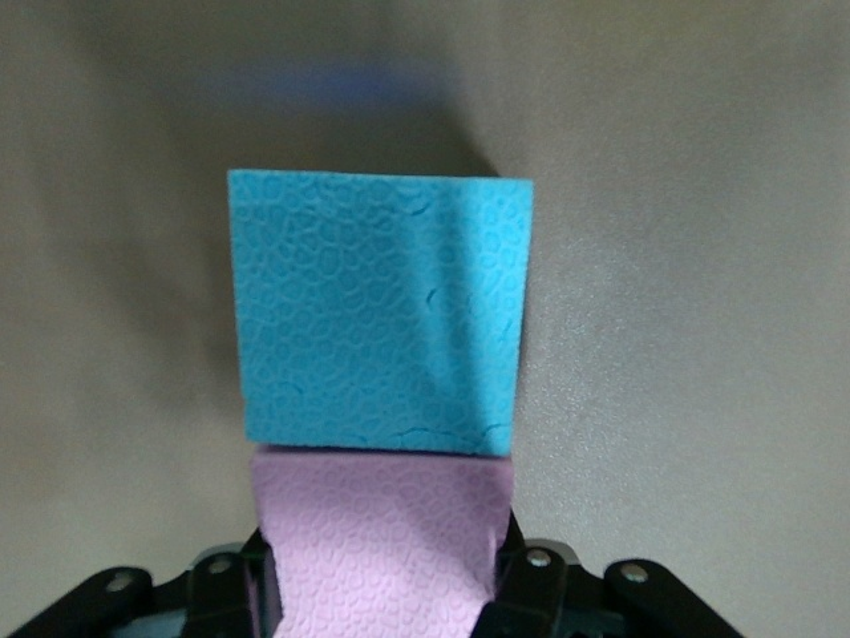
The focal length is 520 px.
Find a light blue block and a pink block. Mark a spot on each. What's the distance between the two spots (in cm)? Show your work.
Light blue block: pixel (379, 285), depth: about 10.5 cm
Pink block: pixel (385, 538), depth: about 11.7 cm
Difference in the image plane: about 5.7 cm
Depth difference = 11.7 - 10.5 = 1.2 cm
Straight-line distance = sqrt(difference in the image plane^2 + depth difference^2) = sqrt(5.7^2 + 1.2^2) = 5.8 cm
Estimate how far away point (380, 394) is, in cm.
11.1
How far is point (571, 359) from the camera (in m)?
0.172
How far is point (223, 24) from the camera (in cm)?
15.0
